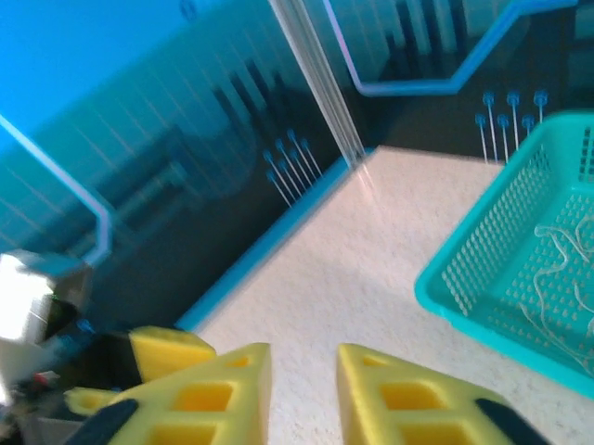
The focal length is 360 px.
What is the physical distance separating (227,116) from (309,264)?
319mm

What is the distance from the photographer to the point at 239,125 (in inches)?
27.82

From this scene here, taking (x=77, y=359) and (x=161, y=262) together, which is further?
(x=161, y=262)

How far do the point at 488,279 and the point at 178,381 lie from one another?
47.1cm

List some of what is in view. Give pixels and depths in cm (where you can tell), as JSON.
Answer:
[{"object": "beige cable", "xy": [557, 269]}, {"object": "teal basket", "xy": [483, 269], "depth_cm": 45.2}]

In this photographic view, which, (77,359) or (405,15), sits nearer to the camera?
(77,359)

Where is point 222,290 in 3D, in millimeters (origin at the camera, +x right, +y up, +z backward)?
(-156, -133, -747)

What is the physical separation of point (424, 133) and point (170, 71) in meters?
0.477

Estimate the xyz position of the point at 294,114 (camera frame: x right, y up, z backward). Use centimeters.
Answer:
(-0.8, 23.9, -77.4)

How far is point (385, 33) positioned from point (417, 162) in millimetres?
249

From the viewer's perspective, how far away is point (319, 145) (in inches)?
32.94

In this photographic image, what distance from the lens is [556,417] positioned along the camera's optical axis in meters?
0.352

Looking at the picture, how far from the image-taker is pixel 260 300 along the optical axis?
0.656 meters

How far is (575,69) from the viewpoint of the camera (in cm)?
45.0

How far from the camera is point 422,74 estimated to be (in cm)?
61.1

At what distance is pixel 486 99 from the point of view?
56.2 centimetres

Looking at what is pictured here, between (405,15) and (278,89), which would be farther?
(278,89)

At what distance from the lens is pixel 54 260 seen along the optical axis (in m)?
0.212
